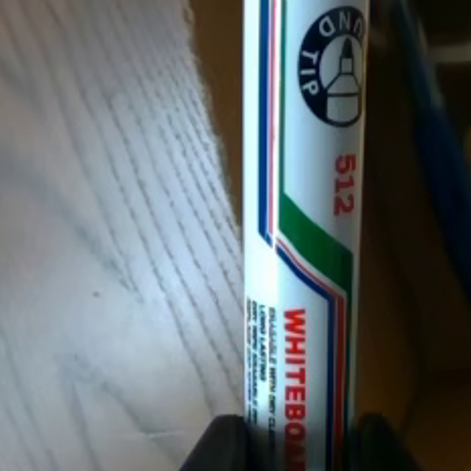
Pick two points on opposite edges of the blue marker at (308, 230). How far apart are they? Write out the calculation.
Real size ~ 1.4 cm
Opposite edges: (245, 230), (358, 230)
Apparent size = 358 - 245 = 113 px
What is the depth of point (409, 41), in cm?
16.4
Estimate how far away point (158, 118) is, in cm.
23.6
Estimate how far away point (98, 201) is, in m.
0.252
